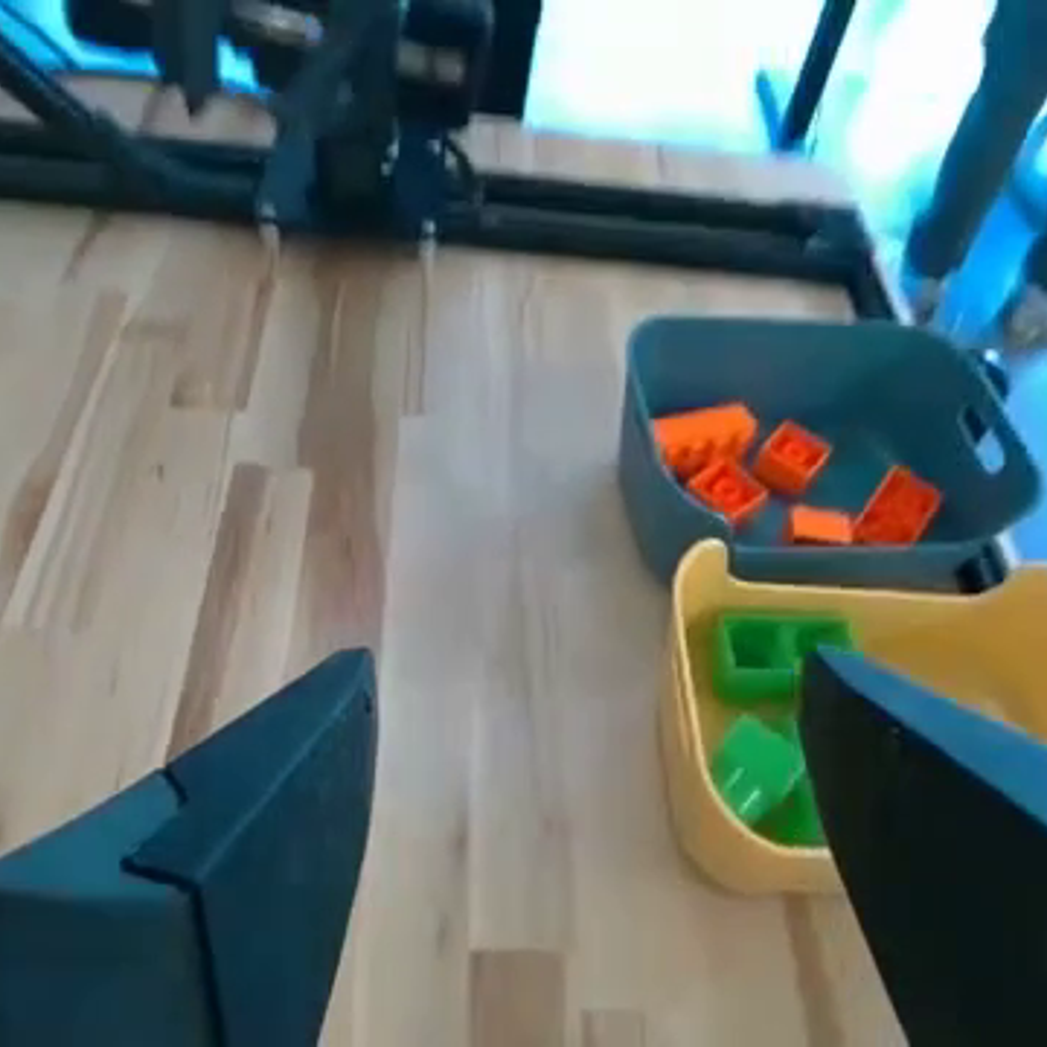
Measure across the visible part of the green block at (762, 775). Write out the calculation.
Actual size ≈ 3.3 cm
Endpoints: (726, 739), (783, 796)
Apparent size = sqrt((783 - 726)^2 + (796 - 739)^2) = 81 px
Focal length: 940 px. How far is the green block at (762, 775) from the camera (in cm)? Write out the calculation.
Distance = focal length * actual size / apparent size = 940 * 3.3 / 81 = 38.3 cm
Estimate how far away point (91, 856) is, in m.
0.061
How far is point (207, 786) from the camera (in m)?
0.072
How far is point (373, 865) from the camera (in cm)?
39.0
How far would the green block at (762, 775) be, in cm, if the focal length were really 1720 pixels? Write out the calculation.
Distance = focal length * actual size / apparent size = 1720 * 3.3 / 81 = 70.1 cm
